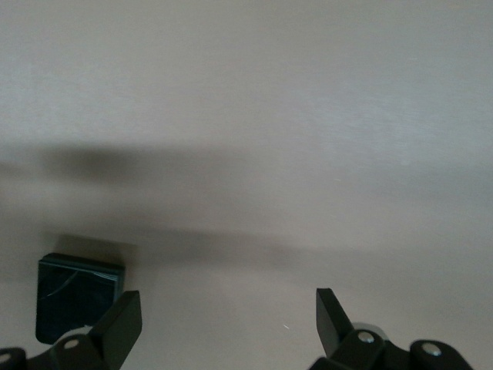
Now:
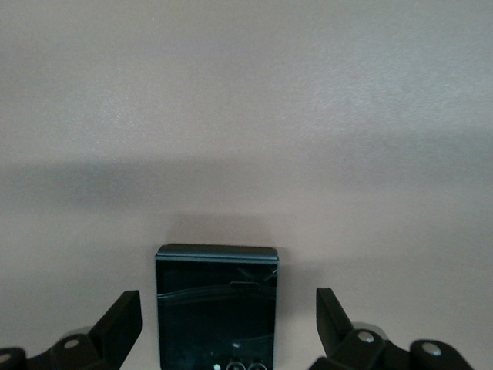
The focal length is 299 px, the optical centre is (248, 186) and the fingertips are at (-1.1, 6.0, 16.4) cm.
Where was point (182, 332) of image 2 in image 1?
[53, 314]
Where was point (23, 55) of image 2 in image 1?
out of view
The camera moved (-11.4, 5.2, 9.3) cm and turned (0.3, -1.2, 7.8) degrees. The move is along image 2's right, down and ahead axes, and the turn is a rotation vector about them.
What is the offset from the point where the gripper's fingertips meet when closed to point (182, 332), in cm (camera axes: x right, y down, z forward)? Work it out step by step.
Same point in image 1: (53, 314)
Lens distortion: small
Without the rotation = (53, 314) rotated by (-0.3, 1.2, -7.8) degrees = (80, 339)
Parallax in x = 80 - 182 = -102 px
Pixels from centre = 80 - 248 = -168 px
Depth = (focal length * move right - pixels from centre * move ahead) / parallax = (299 * (-11.4) - (-168) * 9.3) / (-102) = (-3408.6 - (-1562.4)) / (-102) = -1846.2 / (-102) = 18.1 cm
Right of the camera = (x - centre x) * depth / focal length = (182 - 248) * 18.1 / 299 = -4.0 cm
Down from the camera = (y - centre y) * depth / focal length = (332 - 186) * 18.1 / 299 = 8.8 cm
From the fingertips = (right, down, depth) - fingertips = (-4.0, 8.8, 18.1) - (-1.1, 6.0, 16.4) = (-2.9, 2.8, 1.7) cm
Between the fingers? no
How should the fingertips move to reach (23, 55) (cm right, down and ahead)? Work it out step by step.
Same point in image 1: out of view, so can't triangulate
Depth by eye ≈ 16.8 cm
Right of the camera ≈ -12.8 cm
Down from the camera ≈ -7.5 cm
From the fingertips = (right, down, depth) - fingertips = (-12.8, -7.5, 16.8) - (-1.1, 6.0, 16.4) = (-11.7, -13.5, 0.4) cm
Between the fingers? no
